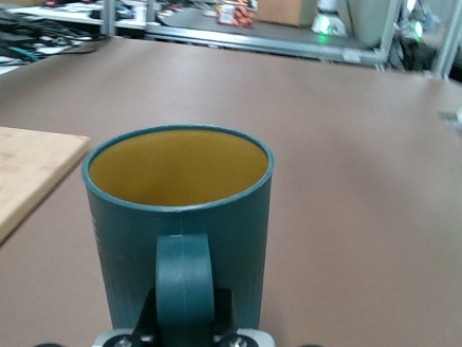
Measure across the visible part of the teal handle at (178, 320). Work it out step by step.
Real size ~ 1.7 cm
Edge pixels: (158, 322), (212, 319)
Size in pixels = sqrt((212 - 158)**2 + (322 - 319)**2) = 54 px
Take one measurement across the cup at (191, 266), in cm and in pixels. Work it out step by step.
Real size ~ 6.7 cm
Edge pixels: (102, 266), (263, 266)
Size in pixels = 263 - 102 = 161 px
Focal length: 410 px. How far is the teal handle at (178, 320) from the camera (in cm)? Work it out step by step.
Distance from the camera = focal length * real size / size in pixels = 410 * 1.7 / 54 = 12.9 cm
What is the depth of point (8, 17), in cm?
118.0
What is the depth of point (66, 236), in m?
0.34
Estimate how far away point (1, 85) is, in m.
0.74
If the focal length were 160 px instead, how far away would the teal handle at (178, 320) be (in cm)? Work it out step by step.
Distance from the camera = focal length * real size / size in pixels = 160 * 1.7 / 54 = 5.0 cm
